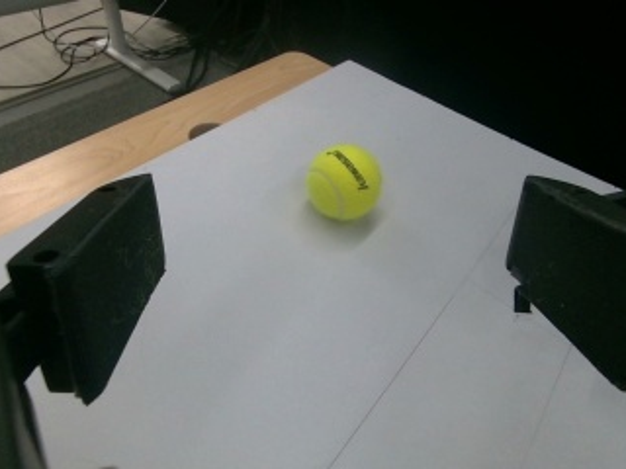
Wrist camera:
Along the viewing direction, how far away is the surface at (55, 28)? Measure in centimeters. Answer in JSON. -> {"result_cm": 202.6}
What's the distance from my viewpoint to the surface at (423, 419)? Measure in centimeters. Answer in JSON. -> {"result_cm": 27.6}
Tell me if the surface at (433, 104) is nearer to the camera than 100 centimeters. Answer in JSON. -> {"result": true}
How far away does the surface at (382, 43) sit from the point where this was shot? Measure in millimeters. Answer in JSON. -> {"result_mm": 1284}
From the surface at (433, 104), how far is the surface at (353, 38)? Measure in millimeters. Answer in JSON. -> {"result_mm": 923}
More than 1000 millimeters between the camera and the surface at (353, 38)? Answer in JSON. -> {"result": true}
